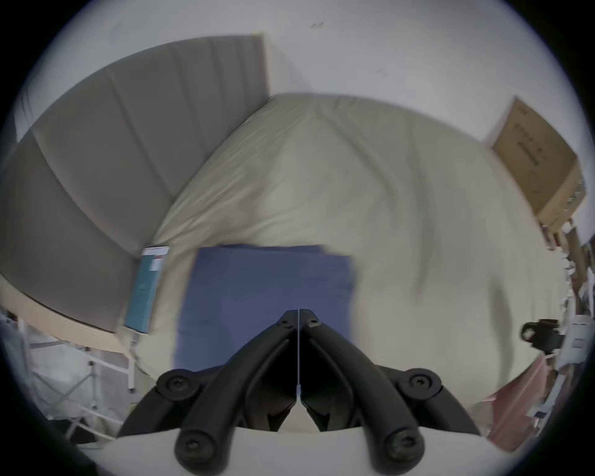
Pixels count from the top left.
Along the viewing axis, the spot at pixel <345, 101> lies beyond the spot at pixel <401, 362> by 47.0 cm.
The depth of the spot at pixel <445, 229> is 27.6 cm.
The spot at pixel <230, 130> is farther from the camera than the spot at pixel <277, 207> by 18.8 cm.
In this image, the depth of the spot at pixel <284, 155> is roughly 38.7 cm.
